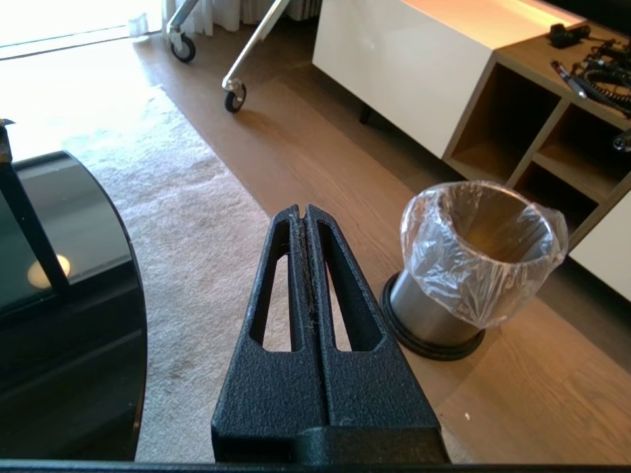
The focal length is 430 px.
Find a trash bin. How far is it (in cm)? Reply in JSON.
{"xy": [476, 296], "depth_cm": 64.7}
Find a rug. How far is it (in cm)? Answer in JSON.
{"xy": [196, 221], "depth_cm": 109.0}
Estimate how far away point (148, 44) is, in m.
1.714
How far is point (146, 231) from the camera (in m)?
1.054
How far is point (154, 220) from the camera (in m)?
1.079
